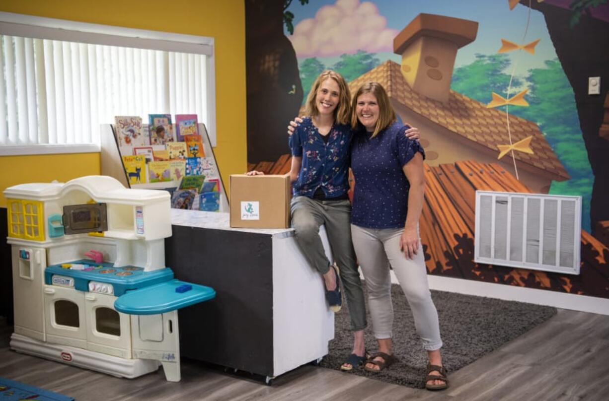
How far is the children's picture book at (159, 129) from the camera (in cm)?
484.8
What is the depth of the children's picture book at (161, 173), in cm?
476.2
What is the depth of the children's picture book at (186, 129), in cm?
503.9
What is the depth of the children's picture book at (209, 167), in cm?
514.1
